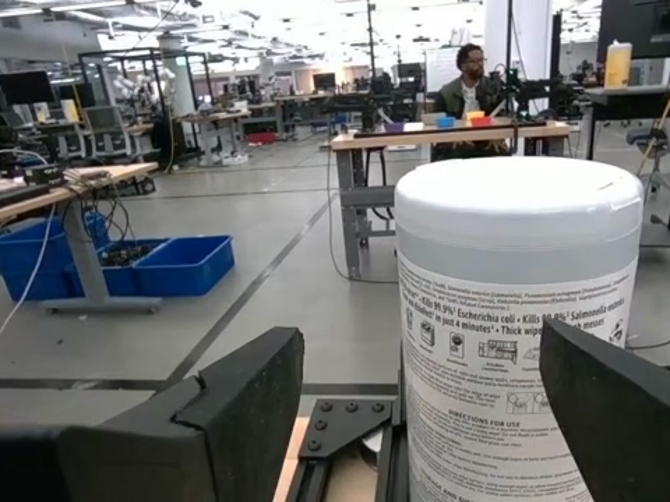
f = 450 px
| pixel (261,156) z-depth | 5646 millimeters |
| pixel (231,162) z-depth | 5574 millimeters |
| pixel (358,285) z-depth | 2491 millimeters |
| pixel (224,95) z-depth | 5427 millimeters |
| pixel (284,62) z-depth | 5384 millimeters |
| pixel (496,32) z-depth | 3176 millimeters |
